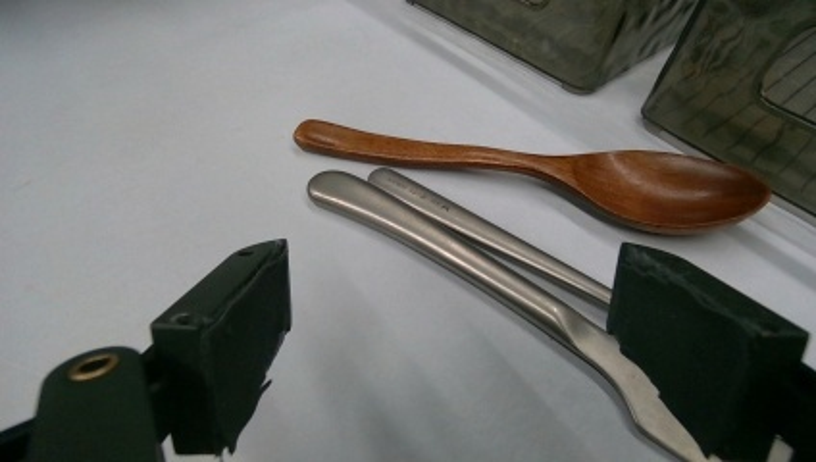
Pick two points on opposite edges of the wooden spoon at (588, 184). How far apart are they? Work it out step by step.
Actual span: about 17.6 cm
Opposite edges: (303, 148), (763, 206)
Apparent span = sqrt((763 - 303)^2 + (206 - 148)^2) = 464 px
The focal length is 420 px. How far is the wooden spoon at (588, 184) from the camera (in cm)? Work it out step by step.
Distance from the camera = focal length * actual span / apparent span = 420 * 17.6 / 464 = 15.9 cm
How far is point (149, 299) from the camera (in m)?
0.141
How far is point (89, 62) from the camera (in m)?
0.232
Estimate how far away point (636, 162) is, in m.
0.158
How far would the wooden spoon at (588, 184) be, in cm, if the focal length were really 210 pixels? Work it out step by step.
Distance from the camera = focal length * actual span / apparent span = 210 * 17.6 / 464 = 8.0 cm
